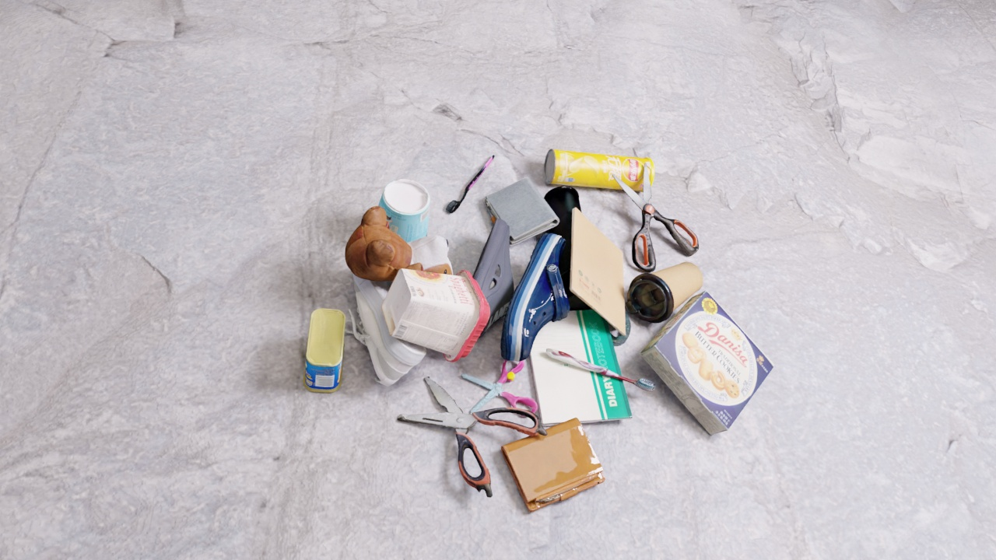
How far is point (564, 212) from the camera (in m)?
1.265
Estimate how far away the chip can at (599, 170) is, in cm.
143.4
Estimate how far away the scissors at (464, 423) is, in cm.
106.8
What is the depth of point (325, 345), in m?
1.034
